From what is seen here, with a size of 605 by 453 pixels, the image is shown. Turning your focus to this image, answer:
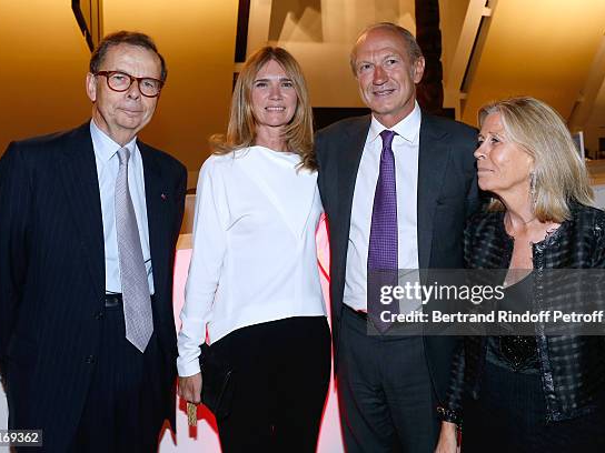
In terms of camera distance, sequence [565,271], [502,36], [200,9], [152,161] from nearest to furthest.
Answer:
[565,271]
[152,161]
[200,9]
[502,36]

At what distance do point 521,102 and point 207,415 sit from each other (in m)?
1.68

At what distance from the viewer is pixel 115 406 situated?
6.10 feet

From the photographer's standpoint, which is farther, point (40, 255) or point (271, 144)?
point (271, 144)

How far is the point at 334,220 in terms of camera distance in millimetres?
2173

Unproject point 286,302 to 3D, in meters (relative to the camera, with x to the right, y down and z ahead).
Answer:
(-0.05, 0.25, 2.01)

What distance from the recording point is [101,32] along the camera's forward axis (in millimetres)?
7831

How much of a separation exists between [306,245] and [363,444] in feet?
2.50

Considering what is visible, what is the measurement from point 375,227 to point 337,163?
28cm

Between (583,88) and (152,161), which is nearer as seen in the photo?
(152,161)

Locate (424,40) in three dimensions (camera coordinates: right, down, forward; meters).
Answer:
(1.42, -2.17, 7.00)

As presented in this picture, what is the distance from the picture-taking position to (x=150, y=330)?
6.21 feet

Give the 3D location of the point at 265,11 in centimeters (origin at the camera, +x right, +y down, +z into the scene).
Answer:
(-62, -358, 1001)

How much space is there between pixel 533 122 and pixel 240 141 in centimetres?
99

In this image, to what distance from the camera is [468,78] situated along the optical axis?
12029 millimetres

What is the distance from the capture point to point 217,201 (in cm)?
203

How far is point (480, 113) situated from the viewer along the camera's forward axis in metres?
1.98

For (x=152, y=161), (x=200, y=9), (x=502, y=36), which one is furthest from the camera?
(x=502, y=36)

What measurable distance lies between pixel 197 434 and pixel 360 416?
0.71 metres

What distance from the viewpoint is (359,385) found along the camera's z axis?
7.03 feet

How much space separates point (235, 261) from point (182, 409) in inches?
29.5

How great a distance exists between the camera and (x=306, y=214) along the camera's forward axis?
2102mm
